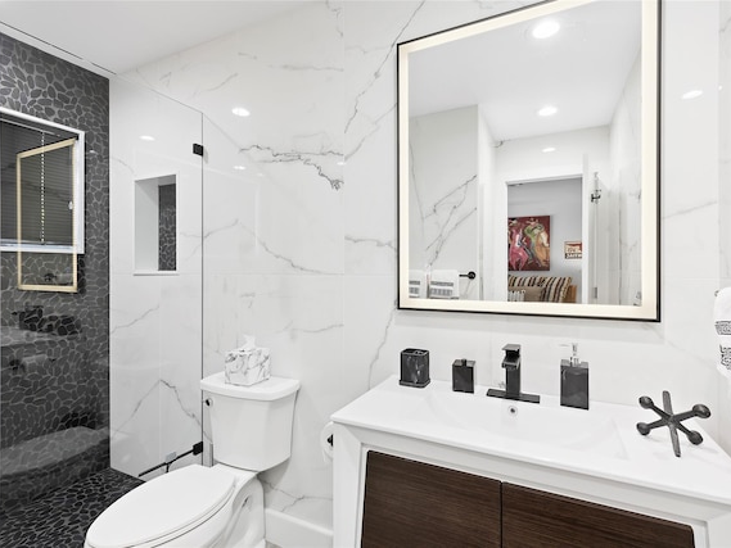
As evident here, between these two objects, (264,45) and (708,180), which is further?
(264,45)

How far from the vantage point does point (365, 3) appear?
63.4 inches

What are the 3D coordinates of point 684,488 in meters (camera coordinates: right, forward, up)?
(0.64, 0.78, -0.43)

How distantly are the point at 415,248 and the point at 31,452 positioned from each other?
1716mm

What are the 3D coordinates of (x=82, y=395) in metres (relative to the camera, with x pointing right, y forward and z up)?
(-1.26, 1.75, -0.54)

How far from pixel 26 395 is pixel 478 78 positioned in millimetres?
2090

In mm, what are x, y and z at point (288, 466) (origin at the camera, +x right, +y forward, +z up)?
(-354, 1803, -886)

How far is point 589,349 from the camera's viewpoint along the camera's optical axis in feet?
4.13

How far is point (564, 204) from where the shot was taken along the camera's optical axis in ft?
4.27

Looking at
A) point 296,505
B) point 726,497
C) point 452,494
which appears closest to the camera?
point 726,497

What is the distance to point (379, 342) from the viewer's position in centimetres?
160

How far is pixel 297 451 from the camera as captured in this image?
178 centimetres

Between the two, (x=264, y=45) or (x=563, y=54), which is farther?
(x=264, y=45)

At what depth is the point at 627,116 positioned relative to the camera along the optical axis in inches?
47.9

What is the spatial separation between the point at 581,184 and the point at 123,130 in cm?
199

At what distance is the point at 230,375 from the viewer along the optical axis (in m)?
1.74

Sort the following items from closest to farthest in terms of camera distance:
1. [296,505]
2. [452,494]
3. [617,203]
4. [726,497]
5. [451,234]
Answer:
[726,497] < [452,494] < [617,203] < [451,234] < [296,505]

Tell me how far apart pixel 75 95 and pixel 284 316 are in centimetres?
135

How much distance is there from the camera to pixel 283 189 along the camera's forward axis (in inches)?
71.9

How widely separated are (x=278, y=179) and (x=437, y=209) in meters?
0.79

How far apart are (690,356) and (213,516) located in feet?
5.37

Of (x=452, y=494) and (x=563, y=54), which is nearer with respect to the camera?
(x=452, y=494)

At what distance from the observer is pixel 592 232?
1276mm
